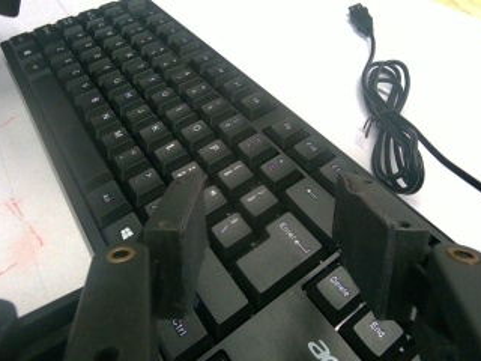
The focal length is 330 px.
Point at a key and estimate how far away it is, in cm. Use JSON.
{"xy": [274, 265], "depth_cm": 13.2}
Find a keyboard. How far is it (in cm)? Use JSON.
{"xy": [149, 112], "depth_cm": 19.2}
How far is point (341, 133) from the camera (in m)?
0.21
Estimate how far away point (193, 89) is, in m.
0.20
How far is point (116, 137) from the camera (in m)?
0.18
